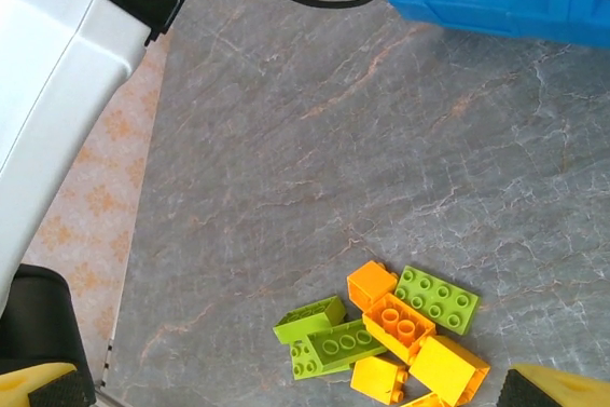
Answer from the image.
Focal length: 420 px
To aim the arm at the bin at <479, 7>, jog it 13.8 cm right and 8.2 cm up.
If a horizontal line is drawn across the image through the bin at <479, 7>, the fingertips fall below it.
